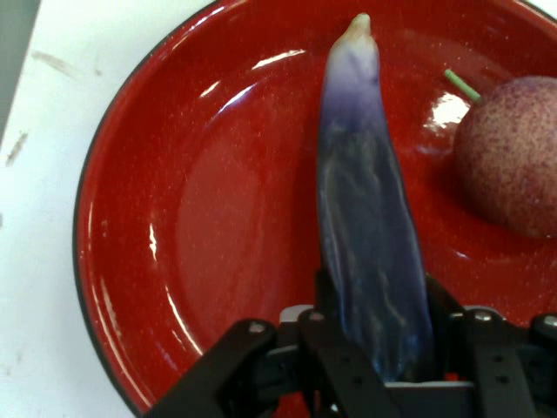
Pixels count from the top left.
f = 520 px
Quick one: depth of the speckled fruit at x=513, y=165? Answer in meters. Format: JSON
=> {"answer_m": 0.198}
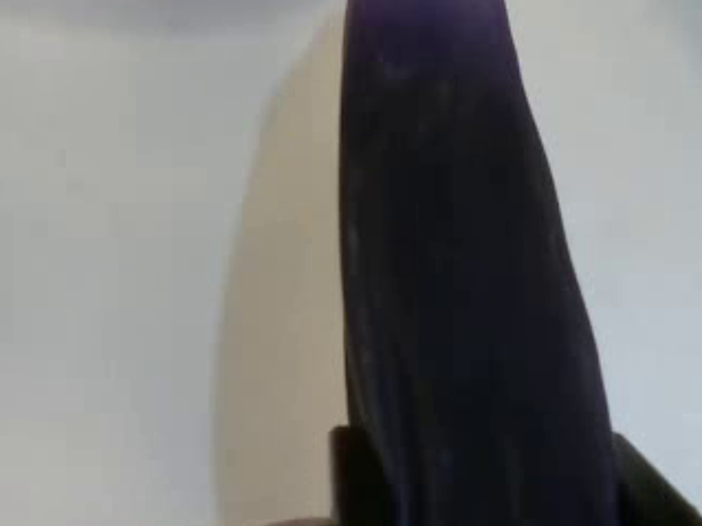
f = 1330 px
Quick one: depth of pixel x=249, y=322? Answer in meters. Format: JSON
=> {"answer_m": 0.319}
